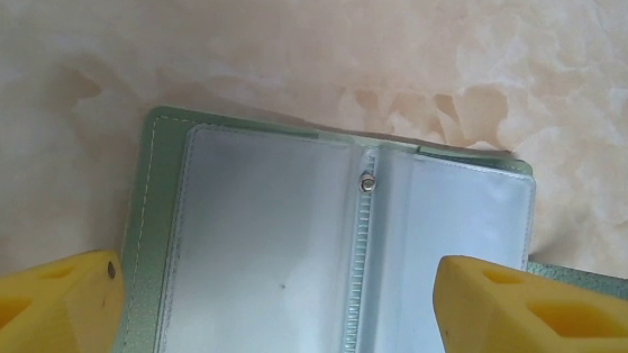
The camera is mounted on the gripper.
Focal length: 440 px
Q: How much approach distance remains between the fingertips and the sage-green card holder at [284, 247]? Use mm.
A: 39
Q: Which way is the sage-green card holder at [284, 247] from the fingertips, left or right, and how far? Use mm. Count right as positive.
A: +2
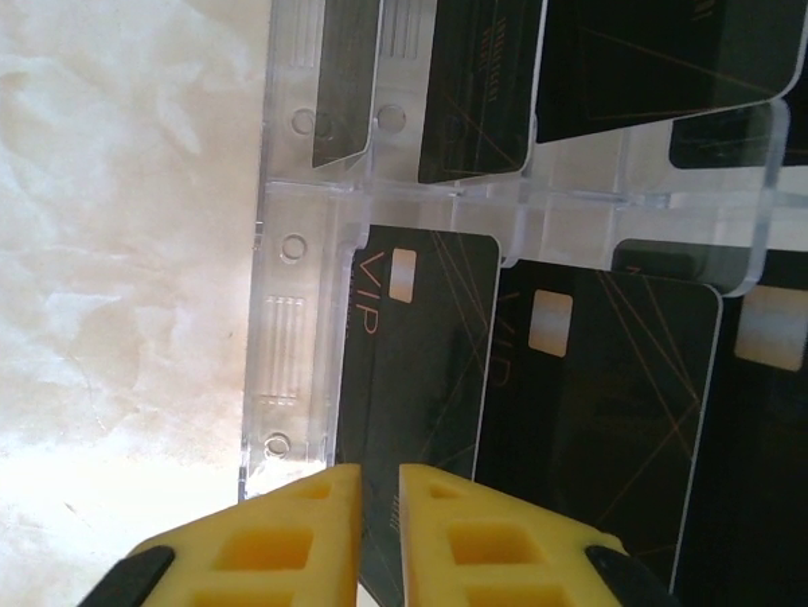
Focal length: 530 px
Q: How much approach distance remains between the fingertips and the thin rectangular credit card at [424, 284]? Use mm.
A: 29
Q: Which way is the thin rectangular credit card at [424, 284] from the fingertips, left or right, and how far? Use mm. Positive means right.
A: +9
